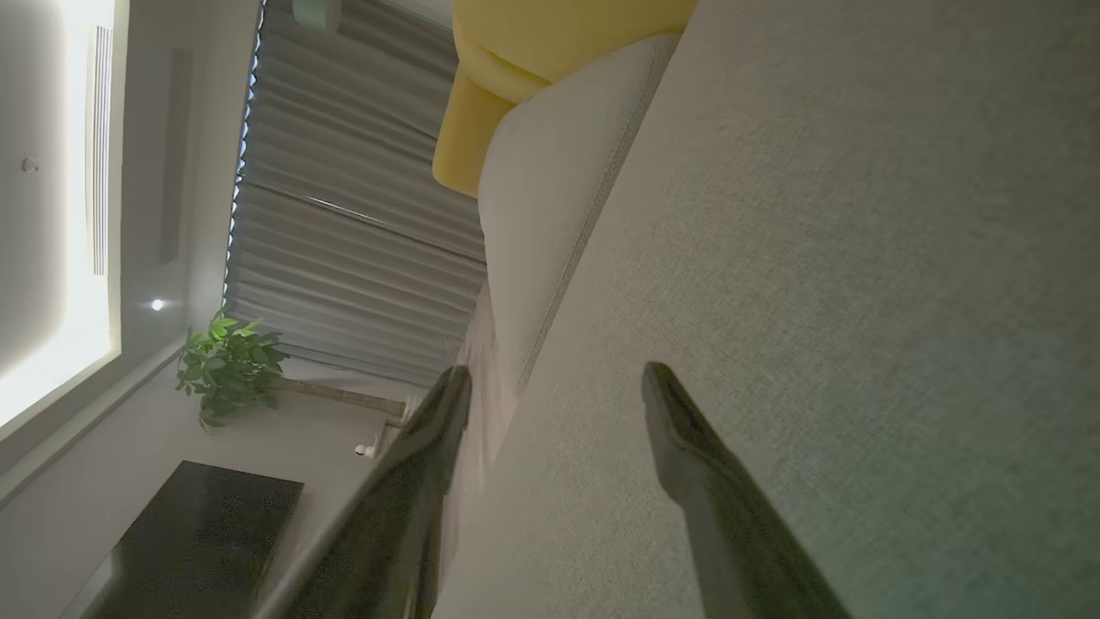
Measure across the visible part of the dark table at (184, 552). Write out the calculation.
True size ≈ 73.4 cm
Opposite edges: (129, 528), (259, 585)
Size in the image = √((259 − 129)² + (585 − 528)²) = 142 px
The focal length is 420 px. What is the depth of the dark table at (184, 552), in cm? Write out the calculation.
Depth = focal length × true size ÷ size in the image = 420 × 73.4 ÷ 142 = 217.1 cm
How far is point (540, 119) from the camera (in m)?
0.98
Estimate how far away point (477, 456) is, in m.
2.21
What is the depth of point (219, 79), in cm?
286.2
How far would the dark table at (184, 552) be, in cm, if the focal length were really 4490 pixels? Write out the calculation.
Depth = focal length × true size ÷ size in the image = 4490 × 73.4 ÷ 142 = 2320.9 cm
